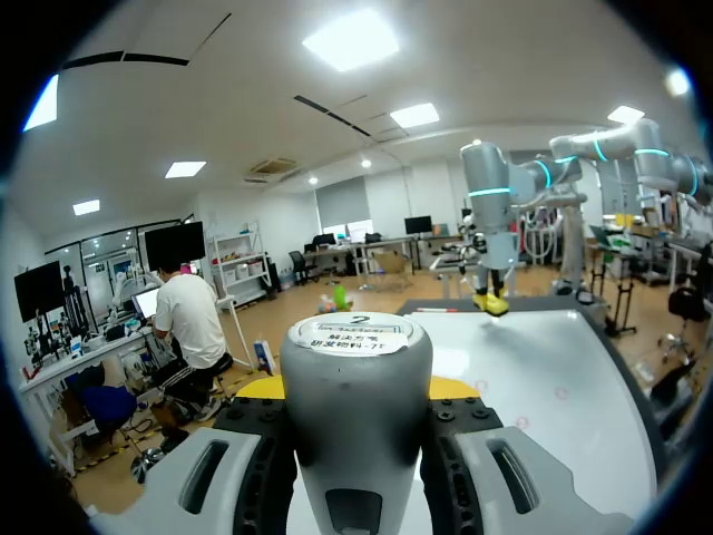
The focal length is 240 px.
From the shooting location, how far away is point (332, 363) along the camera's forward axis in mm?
61

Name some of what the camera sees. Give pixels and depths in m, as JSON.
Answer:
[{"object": "probe", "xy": [354, 414], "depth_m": 0.060}]

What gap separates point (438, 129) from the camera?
326.8 centimetres

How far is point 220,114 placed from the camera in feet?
5.698

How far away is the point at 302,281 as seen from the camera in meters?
5.802

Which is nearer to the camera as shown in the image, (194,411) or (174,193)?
(194,411)

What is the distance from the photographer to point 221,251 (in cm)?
417.7

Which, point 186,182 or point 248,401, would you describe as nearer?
point 248,401

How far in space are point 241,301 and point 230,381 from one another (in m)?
2.826

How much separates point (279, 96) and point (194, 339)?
2.342 meters

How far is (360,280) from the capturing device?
509.2 centimetres

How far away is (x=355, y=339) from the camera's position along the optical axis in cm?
7.1

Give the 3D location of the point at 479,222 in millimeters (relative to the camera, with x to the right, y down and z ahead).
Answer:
(260, -119, 470)

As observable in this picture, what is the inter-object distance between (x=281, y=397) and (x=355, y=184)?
5.879 m

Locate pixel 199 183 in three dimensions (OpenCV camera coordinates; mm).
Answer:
(-3035, -1731, 3390)

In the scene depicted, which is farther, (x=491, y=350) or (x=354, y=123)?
(x=354, y=123)

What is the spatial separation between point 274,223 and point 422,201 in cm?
346.0

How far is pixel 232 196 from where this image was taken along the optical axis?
4.310 m
